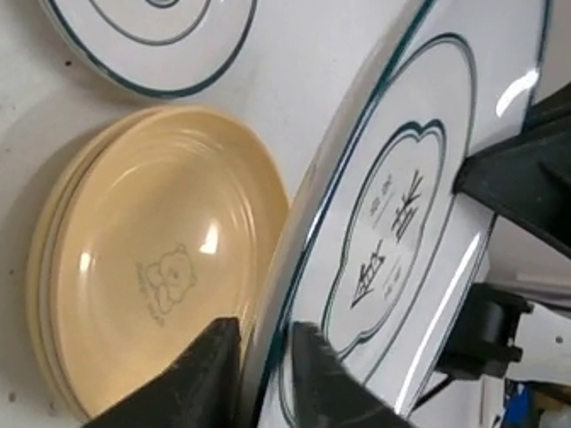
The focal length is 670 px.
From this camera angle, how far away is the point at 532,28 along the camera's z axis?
0.210m

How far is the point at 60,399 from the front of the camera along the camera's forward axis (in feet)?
1.105

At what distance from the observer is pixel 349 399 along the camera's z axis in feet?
0.307

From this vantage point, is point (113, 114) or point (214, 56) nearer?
point (113, 114)

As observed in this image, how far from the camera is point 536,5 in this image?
202 millimetres

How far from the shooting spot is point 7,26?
0.320 m

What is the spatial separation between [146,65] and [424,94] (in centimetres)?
22.9

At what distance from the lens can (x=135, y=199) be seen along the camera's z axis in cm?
37.9

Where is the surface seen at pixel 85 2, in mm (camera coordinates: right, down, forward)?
(-101, -106, 343)

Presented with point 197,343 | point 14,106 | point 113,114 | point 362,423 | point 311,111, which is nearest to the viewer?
point 362,423

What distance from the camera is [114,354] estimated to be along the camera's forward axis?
37.4cm

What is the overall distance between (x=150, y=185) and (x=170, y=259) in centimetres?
4.9

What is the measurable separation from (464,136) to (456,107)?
0.064 ft

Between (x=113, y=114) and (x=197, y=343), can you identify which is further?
(x=113, y=114)

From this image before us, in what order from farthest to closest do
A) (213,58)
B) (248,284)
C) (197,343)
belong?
(248,284)
(213,58)
(197,343)

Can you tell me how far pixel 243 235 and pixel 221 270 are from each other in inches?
1.16

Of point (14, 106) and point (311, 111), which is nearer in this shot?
point (14, 106)

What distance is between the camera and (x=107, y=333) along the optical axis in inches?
14.49

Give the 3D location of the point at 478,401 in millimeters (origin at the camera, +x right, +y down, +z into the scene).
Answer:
(317, 309, 1070)

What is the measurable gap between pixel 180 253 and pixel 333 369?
0.318m

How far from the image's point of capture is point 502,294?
611mm

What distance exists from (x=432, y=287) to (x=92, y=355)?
19.6 cm

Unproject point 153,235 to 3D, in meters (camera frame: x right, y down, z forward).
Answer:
(-0.078, 0.013, 0.395)
